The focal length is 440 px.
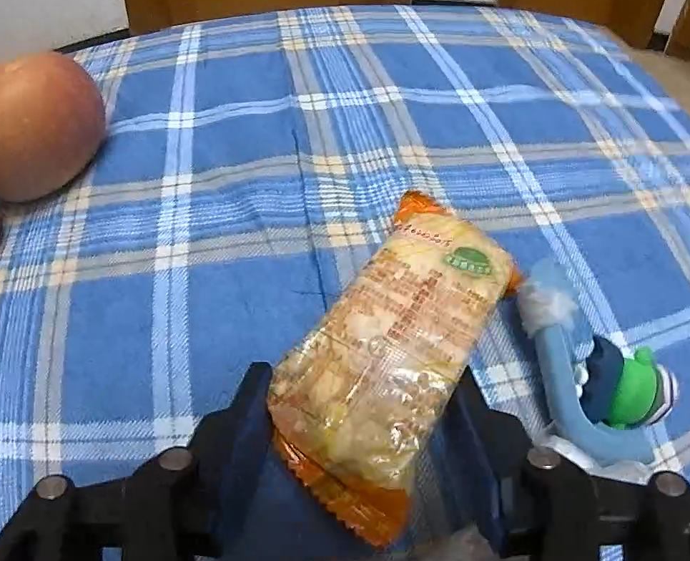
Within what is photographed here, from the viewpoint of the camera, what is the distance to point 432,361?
4.19 inches

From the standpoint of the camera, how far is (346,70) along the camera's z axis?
0.221m

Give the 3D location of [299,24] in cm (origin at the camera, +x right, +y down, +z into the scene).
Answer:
(-3.1, -16.7, 25.3)

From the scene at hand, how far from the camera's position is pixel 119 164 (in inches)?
6.96

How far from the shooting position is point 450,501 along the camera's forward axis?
11.0 cm

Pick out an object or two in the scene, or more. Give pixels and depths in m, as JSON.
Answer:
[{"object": "green frog toy", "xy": [600, 383], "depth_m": 0.110}, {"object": "blue plaid tablecloth", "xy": [244, 162], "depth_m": 0.178}, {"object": "large apple", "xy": [27, 126], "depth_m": 0.133}, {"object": "orange snack wrapper", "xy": [400, 346], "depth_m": 0.108}]

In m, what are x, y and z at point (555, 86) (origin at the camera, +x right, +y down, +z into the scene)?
(0.128, -0.117, 0.227)

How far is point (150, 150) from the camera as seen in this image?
0.182 metres

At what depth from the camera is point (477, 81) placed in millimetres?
223

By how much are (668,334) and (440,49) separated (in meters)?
0.207

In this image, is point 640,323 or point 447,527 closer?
point 447,527

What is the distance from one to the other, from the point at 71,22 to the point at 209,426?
1574 mm

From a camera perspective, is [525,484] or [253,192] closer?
[525,484]

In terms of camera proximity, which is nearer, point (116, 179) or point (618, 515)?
point (618, 515)

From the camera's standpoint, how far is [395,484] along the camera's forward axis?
0.093 metres

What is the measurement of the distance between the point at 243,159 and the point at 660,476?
0.592 ft

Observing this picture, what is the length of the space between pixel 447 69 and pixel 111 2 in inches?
54.91

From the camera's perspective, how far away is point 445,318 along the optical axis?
0.114 metres
